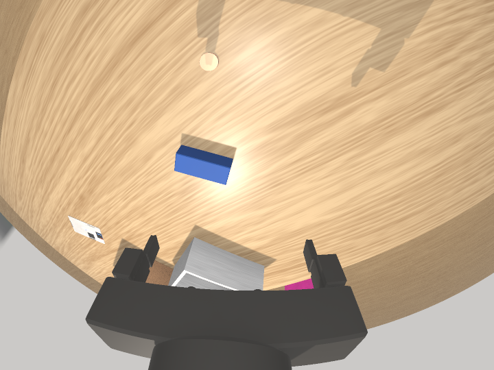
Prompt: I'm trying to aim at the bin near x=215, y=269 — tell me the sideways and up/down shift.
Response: Move 3.5 cm left and 15.3 cm down to align with the bin.

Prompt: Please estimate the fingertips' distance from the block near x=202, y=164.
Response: Distance is 10.7 cm.

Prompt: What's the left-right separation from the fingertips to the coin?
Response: Something like 2.3 cm left.

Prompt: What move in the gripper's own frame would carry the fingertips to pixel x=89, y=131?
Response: The move is 19.3 cm left, 6.1 cm up and 12.8 cm forward.

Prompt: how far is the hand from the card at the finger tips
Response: 39.4 cm away.

